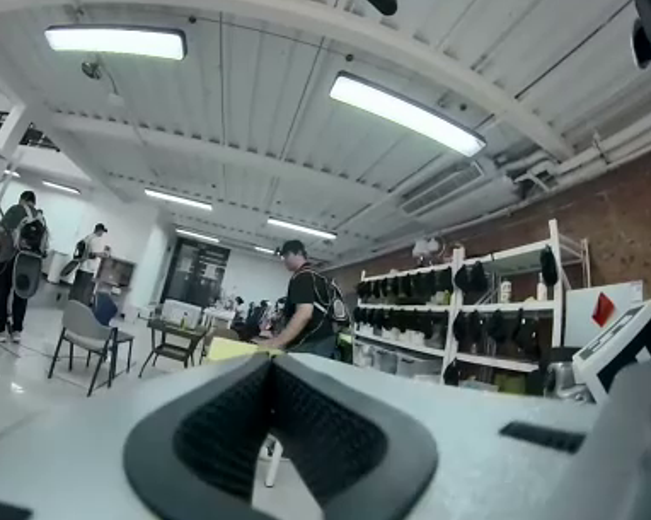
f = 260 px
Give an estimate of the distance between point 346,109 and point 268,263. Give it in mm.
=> 3255 mm.
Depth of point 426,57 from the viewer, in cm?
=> 134.7 cm.
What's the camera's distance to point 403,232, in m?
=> 4.546 m.
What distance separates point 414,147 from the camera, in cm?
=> 251.5 cm.
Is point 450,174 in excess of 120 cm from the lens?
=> Yes.
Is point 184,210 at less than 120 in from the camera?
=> No.
